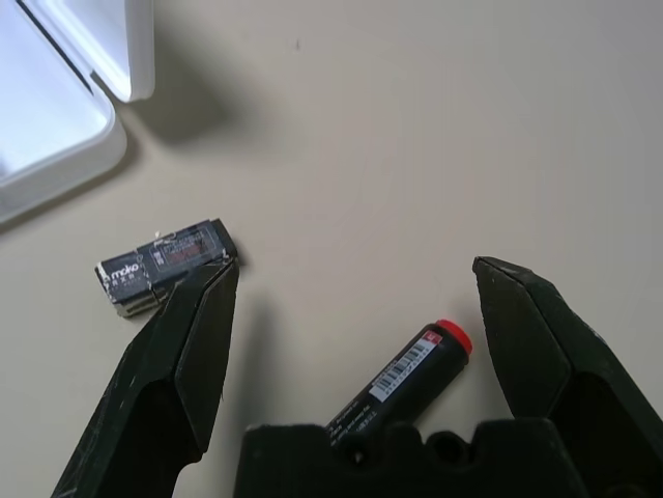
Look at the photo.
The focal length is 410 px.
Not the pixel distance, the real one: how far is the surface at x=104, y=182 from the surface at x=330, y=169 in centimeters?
9.0
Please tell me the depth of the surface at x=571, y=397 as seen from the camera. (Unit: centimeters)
7.8
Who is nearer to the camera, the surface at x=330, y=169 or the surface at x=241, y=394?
surface at x=241, y=394
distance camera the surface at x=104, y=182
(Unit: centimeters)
15.7
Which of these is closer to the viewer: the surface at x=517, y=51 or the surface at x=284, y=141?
surface at x=284, y=141
